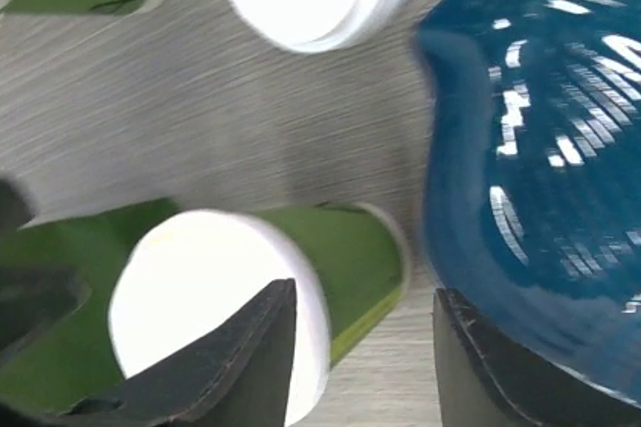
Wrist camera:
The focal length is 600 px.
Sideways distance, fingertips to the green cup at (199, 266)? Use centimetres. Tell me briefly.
5.9 cm left, more or less.

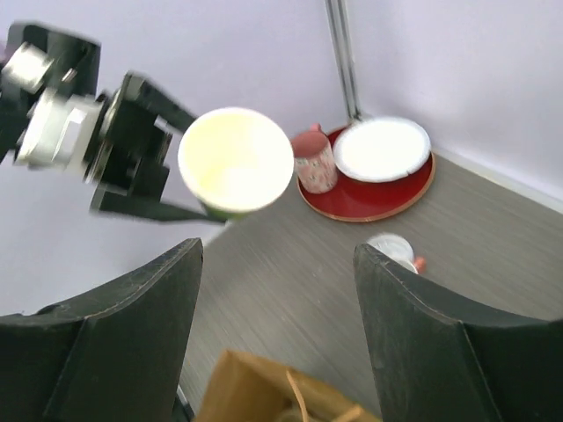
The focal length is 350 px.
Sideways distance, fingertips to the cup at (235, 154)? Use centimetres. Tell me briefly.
3.9 cm left, more or less.

